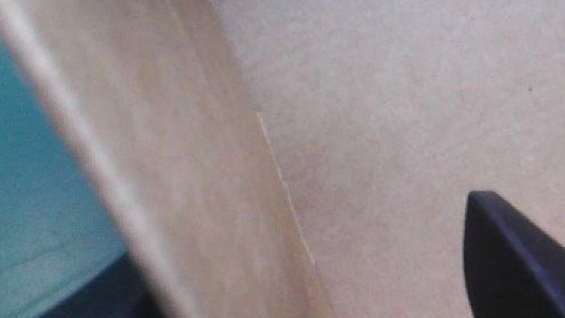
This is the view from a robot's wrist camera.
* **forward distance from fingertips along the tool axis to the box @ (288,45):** 9.0 cm.
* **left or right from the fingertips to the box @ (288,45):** Left.
